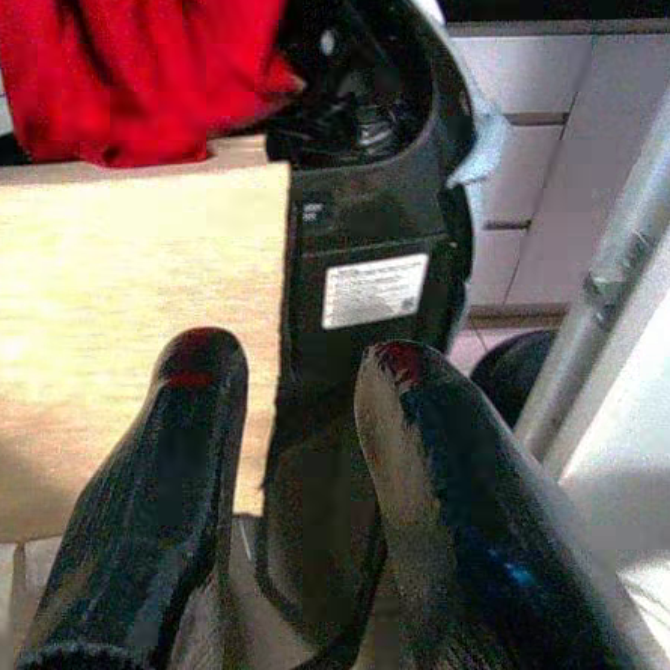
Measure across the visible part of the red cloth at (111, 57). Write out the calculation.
Real span ~ 15.0 cm
Edge pixels: (0, 57), (280, 57)
Span in pixels = 280 - 0 = 280 px
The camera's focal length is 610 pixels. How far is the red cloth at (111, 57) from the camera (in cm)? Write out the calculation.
Depth = focal length * real span / span in pixels = 610 * 15.0 / 280 = 32.7 cm
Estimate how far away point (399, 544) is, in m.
0.079
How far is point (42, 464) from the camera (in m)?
0.401
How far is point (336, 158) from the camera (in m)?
0.327
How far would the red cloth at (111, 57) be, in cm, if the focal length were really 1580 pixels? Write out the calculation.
Depth = focal length * real span / span in pixels = 1580 * 15.0 / 280 = 84.6 cm
